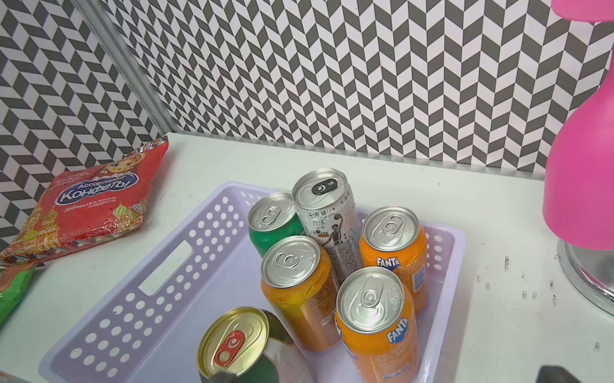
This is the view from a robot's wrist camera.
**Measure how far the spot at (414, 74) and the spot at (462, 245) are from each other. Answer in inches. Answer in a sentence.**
The segment joining the spot at (414, 74) and the spot at (462, 245) has a length of 10.8 in.

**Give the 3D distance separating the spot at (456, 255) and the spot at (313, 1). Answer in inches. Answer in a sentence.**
The 3D distance between the spot at (456, 255) and the spot at (313, 1) comes to 15.7 in.

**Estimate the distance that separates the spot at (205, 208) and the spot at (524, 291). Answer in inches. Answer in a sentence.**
The spot at (205, 208) and the spot at (524, 291) sit about 16.4 in from each other.

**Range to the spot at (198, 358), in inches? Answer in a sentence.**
The spot at (198, 358) lies at roughly 9.6 in from the camera.

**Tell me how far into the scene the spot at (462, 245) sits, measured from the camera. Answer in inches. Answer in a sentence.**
From the lens, the spot at (462, 245) is about 11.1 in away.

